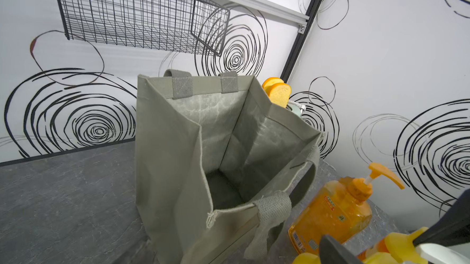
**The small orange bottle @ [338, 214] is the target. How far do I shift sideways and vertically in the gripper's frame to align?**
Right 19.5 centimetres, then down 18.0 centimetres.

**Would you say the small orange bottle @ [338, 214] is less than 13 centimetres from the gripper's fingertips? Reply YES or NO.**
NO.

